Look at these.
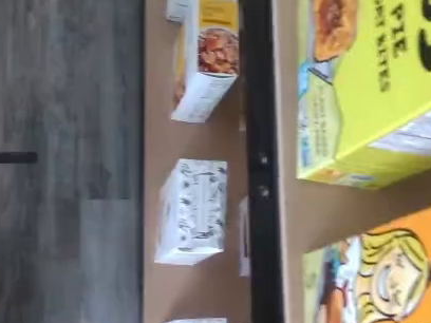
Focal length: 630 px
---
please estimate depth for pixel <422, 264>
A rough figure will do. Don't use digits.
nine inches
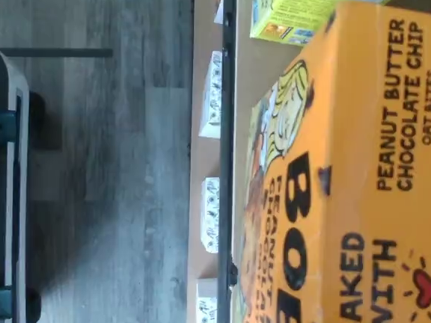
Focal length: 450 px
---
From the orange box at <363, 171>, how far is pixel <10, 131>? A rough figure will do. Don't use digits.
twenty-three inches
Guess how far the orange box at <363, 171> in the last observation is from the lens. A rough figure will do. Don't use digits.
five inches
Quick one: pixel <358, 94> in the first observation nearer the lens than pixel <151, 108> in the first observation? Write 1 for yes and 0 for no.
1
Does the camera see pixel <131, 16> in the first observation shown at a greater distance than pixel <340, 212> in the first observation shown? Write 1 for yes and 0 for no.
1
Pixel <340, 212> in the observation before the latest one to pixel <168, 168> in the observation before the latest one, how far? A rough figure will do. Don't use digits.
twenty-seven inches
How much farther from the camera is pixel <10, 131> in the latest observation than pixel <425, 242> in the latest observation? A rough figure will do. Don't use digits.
nineteen inches
